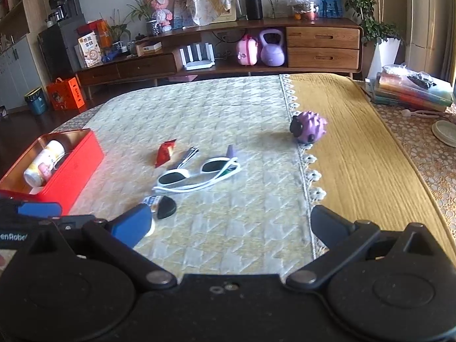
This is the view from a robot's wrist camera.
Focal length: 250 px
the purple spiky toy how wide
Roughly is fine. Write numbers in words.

Six centimetres

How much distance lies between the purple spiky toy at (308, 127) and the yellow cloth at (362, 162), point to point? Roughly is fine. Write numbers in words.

Ten centimetres

